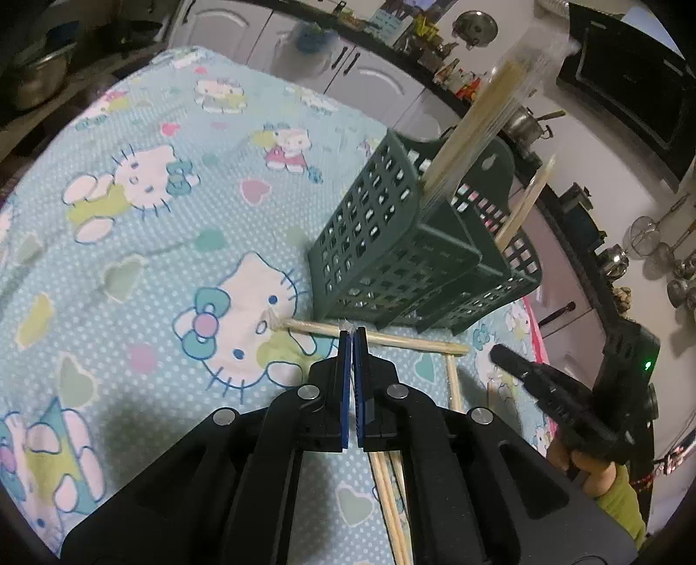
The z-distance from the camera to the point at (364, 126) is 46.6 cm.
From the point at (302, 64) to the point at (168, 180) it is 113.7 cm.
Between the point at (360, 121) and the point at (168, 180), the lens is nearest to the point at (168, 180).
